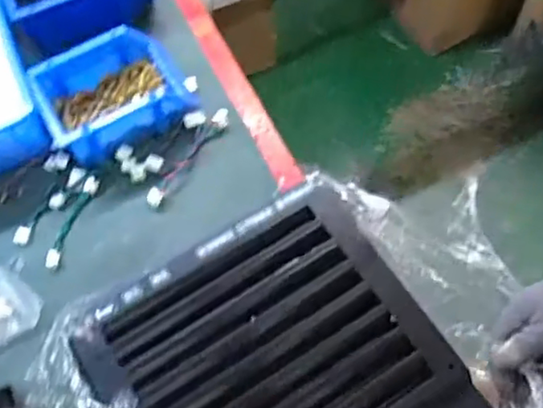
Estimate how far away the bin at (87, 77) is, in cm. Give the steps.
Opposite edges: (45, 127), (173, 62)
Actual span ≈ 15.1 cm
Span in the image = √((173 - 45)² + (127 - 62)²) = 144 px
Focal length ≈ 640 px
Distance from the camera = focal length × actual span / span in the image = 640 × 15.1 / 144 = 67.1 cm
